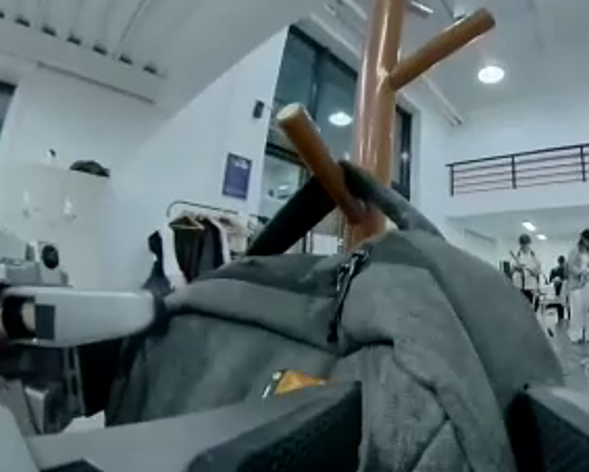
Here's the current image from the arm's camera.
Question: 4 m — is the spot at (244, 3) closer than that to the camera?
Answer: Yes

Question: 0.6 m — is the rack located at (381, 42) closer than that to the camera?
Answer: Yes

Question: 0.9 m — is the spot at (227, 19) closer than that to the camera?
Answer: No

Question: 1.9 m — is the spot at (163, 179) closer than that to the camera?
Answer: No

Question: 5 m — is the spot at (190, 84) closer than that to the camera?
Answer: Yes

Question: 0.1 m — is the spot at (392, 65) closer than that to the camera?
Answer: No

